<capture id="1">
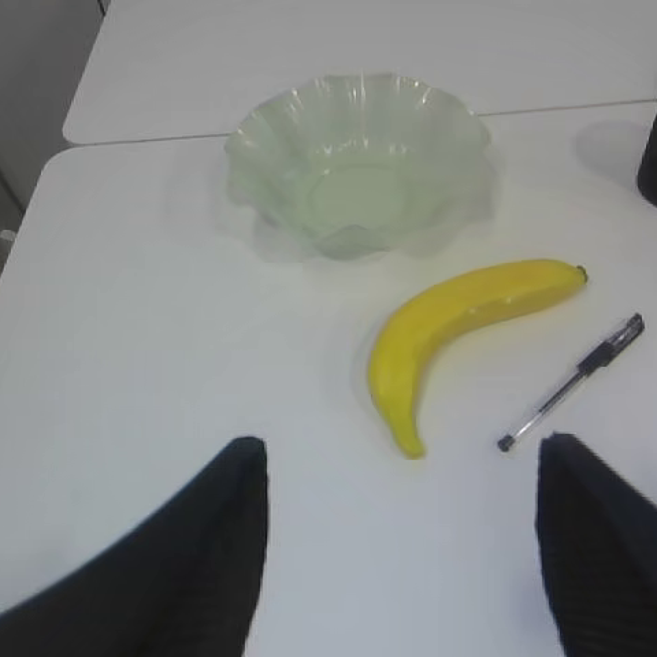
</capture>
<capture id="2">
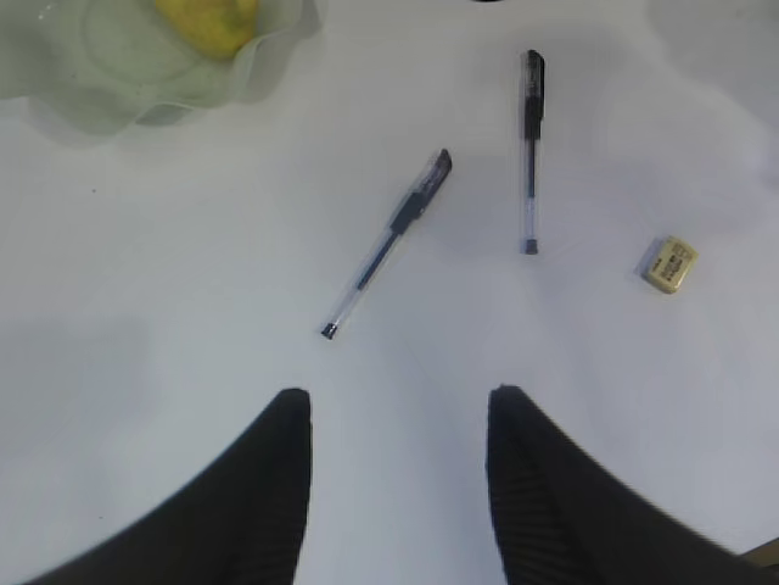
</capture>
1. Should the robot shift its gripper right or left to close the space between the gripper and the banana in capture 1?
right
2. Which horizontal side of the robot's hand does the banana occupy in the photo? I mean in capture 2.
left
